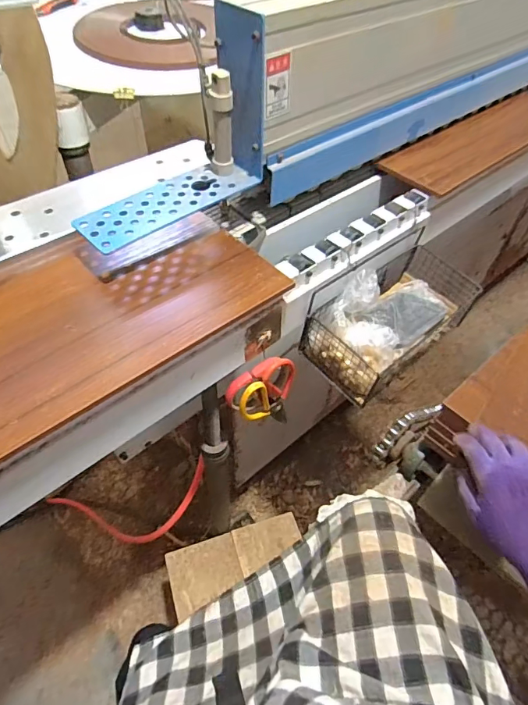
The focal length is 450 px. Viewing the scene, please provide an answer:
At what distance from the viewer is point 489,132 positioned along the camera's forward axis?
33.49 inches

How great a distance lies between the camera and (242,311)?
0.516m

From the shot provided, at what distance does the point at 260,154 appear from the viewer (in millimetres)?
571

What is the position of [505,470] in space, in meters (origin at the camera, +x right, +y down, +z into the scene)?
(0.259, 0.126, 0.479)

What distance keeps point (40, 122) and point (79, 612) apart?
3.754 feet

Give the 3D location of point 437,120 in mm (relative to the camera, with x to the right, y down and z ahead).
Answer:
(311, -414, 809)

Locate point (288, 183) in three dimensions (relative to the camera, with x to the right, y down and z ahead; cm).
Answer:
(3.5, -23.2, 62.6)

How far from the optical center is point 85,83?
1.273 metres

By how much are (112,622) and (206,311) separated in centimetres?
97.7

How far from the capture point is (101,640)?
1083mm

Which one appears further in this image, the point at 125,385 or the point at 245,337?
the point at 245,337

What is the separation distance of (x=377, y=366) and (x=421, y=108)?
45.3 cm

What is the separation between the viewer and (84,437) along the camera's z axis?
48.4 centimetres

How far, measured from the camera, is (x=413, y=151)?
77.1cm

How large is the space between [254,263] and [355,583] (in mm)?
408

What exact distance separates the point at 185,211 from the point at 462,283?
4.216 feet

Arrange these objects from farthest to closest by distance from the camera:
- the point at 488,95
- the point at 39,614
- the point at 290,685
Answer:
the point at 39,614, the point at 488,95, the point at 290,685

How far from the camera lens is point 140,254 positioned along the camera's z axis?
1.886 ft

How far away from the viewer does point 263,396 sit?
25.70 inches

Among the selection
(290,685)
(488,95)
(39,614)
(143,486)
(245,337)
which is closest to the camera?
(290,685)

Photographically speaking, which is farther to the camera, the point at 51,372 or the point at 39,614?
the point at 39,614

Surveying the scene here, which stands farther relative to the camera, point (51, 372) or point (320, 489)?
point (320, 489)

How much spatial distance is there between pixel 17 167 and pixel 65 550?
1.005m
